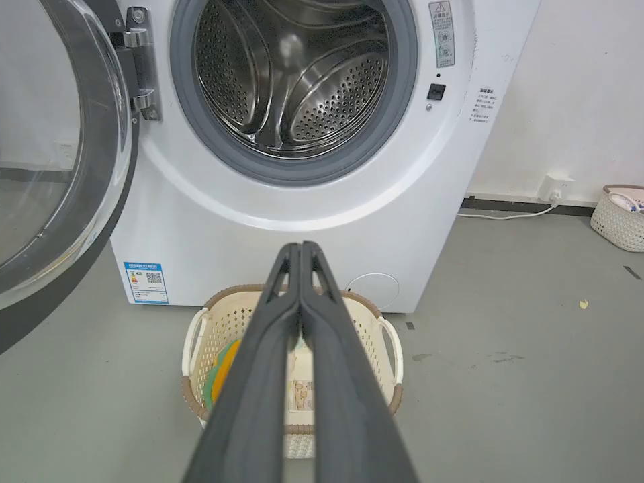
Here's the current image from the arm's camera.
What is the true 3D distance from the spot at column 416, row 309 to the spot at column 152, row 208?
608 mm
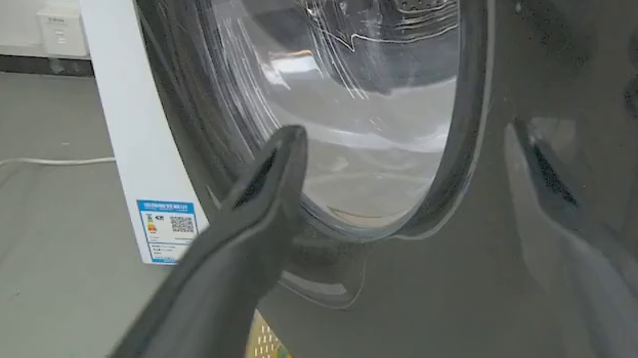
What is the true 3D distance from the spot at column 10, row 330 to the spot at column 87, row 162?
347 mm
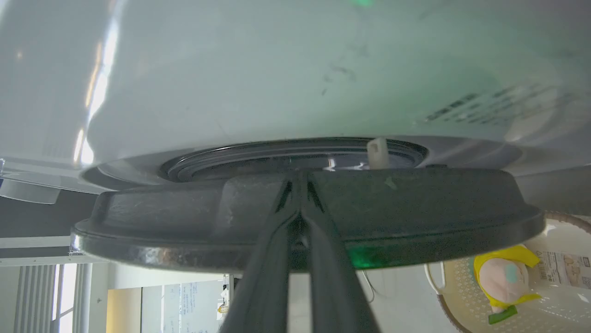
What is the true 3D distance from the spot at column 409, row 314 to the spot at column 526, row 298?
516 mm
